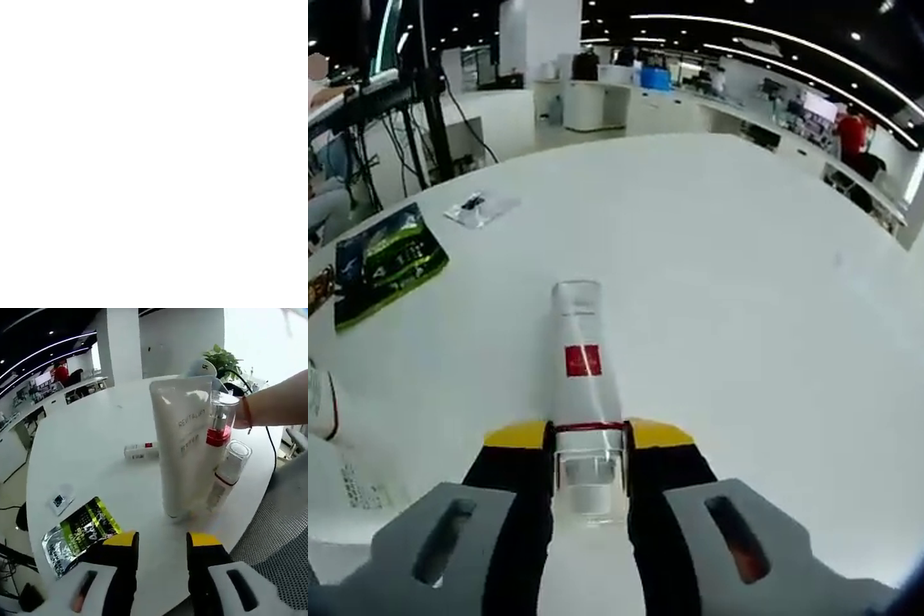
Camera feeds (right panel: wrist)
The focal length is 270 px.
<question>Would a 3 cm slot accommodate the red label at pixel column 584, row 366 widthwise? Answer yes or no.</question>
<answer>Yes</answer>
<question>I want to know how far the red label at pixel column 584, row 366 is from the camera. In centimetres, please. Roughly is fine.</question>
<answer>11 cm</answer>
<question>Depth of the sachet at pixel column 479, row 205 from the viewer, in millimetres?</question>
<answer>262 mm</answer>
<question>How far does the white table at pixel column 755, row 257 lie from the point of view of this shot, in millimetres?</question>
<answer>221 mm</answer>
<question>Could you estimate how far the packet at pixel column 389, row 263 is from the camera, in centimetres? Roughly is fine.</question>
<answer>20 cm</answer>
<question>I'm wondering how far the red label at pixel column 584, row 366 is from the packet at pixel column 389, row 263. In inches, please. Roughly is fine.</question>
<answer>8 in</answer>
